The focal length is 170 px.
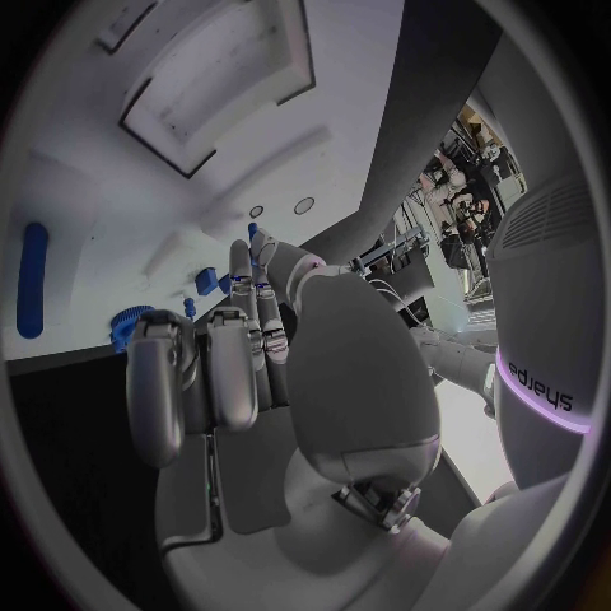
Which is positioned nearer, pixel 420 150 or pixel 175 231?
pixel 175 231

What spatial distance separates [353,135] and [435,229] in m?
2.892

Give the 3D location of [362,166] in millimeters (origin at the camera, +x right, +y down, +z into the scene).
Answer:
(65, -118, 152)

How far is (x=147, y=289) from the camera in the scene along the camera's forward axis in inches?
5.31

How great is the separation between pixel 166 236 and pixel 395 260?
147.2cm

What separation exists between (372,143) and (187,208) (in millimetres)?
161

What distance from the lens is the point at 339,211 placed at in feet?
0.733

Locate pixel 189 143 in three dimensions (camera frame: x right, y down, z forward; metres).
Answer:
(-0.046, -0.053, 0.049)

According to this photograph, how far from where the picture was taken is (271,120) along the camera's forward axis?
0.074m

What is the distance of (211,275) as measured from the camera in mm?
168

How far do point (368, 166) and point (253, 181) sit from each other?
0.424ft

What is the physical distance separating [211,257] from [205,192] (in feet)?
0.242

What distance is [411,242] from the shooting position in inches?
48.87

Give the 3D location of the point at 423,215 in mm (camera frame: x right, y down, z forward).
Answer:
(1829, -1069, 2044)

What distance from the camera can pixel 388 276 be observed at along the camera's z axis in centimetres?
127.0

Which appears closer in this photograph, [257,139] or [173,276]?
[257,139]

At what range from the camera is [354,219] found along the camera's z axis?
0.289 m

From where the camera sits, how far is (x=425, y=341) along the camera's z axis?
407 millimetres

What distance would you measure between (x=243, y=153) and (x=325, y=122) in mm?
57

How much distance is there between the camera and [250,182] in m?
0.106

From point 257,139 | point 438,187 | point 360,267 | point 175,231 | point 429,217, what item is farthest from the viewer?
point 429,217

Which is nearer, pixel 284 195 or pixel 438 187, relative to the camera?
pixel 284 195

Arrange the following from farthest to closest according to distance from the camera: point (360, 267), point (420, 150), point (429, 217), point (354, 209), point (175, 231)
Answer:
point (429, 217), point (360, 267), point (354, 209), point (420, 150), point (175, 231)
